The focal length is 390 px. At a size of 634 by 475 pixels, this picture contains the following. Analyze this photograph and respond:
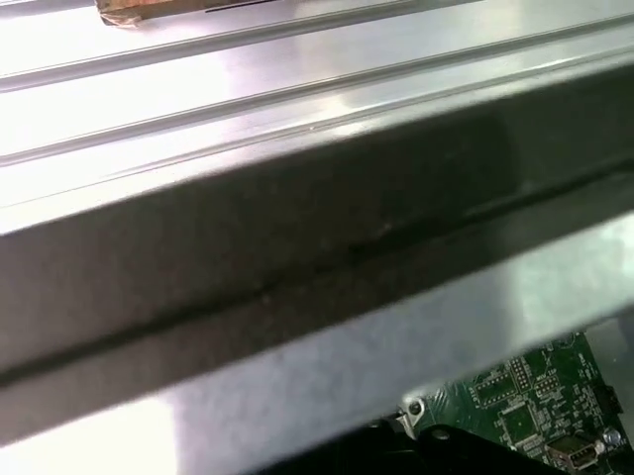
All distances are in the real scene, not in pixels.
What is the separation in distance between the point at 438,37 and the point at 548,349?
18.0cm

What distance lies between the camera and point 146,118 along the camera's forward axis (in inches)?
7.59

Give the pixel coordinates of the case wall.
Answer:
[297,247]

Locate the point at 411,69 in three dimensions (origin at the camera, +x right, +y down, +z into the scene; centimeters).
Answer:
(5.4, -9.7, 21.9)

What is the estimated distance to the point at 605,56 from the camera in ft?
0.779

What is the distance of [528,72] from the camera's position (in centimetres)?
22.9

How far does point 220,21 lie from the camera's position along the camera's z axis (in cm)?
20.9

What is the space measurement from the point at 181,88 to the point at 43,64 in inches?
2.60

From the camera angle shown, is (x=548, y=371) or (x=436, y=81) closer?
(x=548, y=371)

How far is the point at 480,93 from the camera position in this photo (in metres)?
0.223

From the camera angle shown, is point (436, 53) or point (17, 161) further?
point (436, 53)

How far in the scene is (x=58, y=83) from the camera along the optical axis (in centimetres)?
18.9

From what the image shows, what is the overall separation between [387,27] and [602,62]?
0.445ft

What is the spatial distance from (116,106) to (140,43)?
37 mm

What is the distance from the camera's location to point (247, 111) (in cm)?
20.2

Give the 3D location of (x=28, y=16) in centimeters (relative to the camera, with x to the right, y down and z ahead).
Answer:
(-14.2, -11.2, 19.3)

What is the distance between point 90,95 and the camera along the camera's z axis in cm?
19.0
